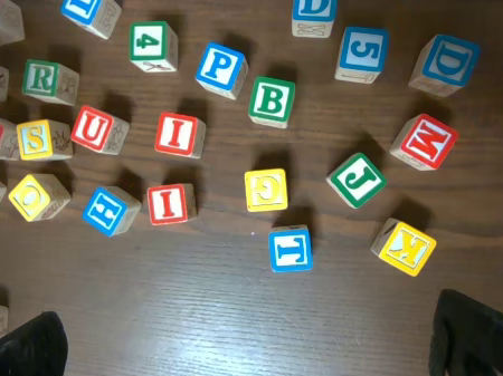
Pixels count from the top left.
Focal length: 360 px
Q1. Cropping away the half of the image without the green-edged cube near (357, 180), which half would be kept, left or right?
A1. right

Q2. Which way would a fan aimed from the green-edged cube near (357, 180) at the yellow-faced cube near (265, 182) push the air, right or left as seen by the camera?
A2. left

